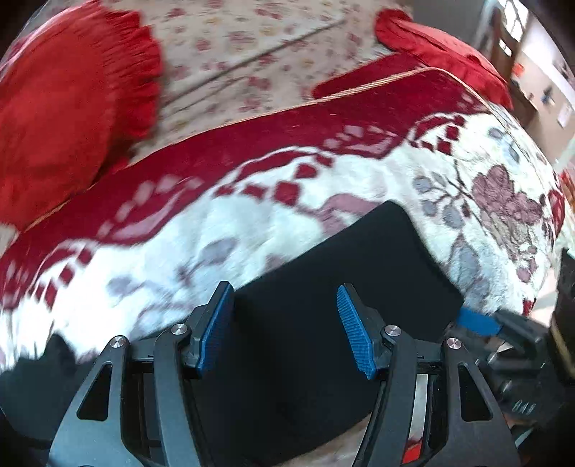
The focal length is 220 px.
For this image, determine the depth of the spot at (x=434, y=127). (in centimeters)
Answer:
About 26.0 cm
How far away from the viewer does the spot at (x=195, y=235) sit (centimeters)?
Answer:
About 16.8 cm
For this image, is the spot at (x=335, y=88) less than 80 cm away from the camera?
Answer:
Yep
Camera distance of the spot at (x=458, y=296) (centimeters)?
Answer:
About 13.0 cm
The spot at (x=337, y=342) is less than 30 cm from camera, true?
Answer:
Yep
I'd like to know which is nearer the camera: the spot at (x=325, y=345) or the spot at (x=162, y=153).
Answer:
The spot at (x=325, y=345)
